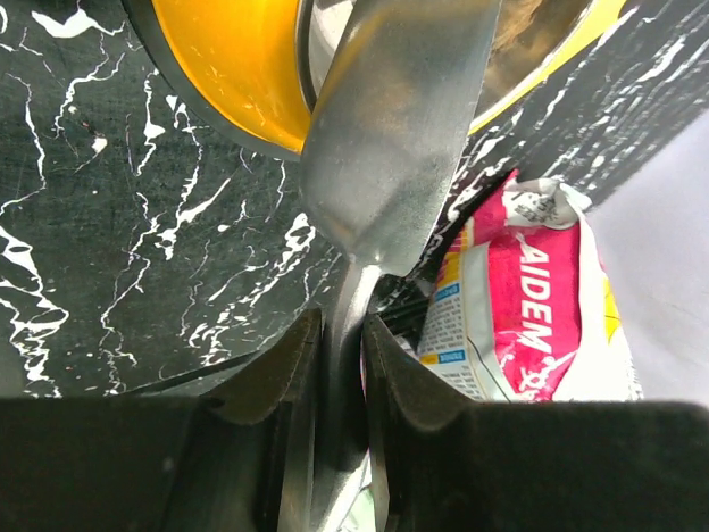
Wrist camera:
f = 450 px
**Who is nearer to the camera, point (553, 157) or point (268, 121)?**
point (268, 121)

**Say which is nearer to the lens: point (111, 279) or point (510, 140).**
point (111, 279)

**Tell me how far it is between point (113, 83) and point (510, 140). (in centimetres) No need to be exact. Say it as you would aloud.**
twenty-nine centimetres

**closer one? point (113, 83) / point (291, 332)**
point (291, 332)

